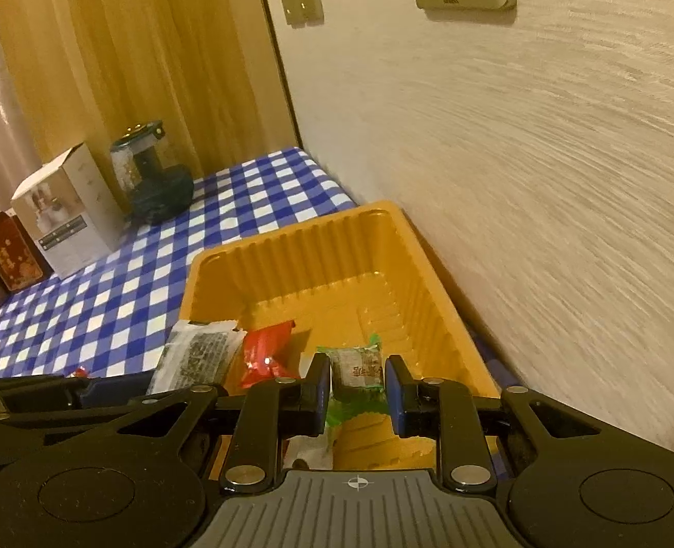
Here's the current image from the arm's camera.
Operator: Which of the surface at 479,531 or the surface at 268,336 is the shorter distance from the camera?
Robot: the surface at 479,531
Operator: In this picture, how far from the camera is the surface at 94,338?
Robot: about 42.6 centimeters
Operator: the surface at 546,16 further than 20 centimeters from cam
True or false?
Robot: false
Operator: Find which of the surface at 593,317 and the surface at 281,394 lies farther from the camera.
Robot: the surface at 593,317
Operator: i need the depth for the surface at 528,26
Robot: about 13.2 centimeters
